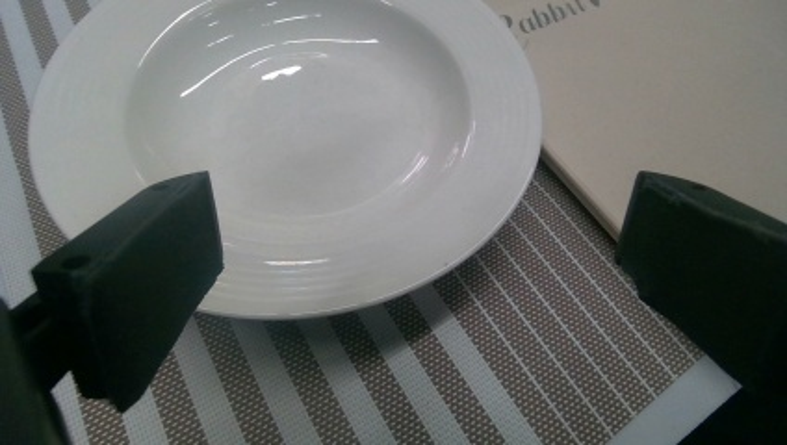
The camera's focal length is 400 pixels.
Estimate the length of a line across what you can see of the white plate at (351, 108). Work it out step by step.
Actual size: about 19.9 cm
Opposite edges: (32, 159), (535, 159)
Size in the image = 535 - 32 = 503 px
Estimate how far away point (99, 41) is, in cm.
18.4
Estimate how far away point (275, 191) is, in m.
0.183
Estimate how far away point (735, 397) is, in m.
0.162
